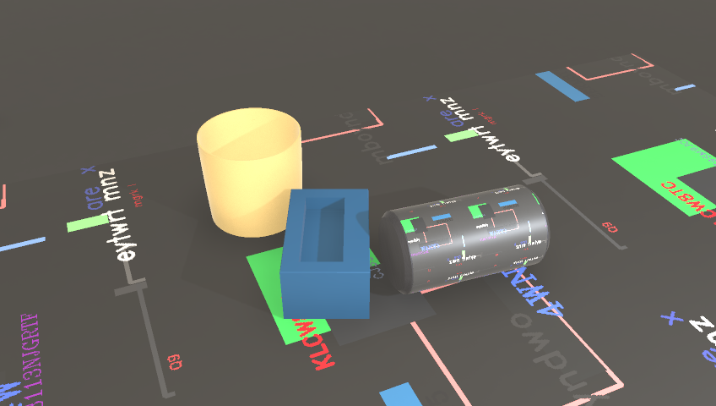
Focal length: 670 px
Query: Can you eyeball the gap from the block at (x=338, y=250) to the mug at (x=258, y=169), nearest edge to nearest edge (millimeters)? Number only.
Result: 7
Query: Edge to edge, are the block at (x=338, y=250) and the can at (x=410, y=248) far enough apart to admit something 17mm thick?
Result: No
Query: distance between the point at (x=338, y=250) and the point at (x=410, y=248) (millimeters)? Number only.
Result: 61
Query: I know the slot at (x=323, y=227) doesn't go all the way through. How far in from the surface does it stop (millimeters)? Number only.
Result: 12
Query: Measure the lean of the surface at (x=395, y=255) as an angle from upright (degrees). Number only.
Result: 0
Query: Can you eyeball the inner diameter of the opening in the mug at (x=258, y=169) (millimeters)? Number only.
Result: 86
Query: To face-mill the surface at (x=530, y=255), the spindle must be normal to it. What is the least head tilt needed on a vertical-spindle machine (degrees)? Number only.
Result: 85
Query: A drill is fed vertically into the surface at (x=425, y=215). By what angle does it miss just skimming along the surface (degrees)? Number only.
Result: 87
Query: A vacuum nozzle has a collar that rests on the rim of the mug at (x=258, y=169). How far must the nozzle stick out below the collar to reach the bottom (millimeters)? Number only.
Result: 79
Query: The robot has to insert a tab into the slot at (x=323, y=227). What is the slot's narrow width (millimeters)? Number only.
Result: 33
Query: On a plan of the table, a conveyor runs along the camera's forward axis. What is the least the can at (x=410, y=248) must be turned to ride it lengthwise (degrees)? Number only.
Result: 72
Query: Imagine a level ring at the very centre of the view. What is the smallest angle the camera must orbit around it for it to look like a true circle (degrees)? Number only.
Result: 53
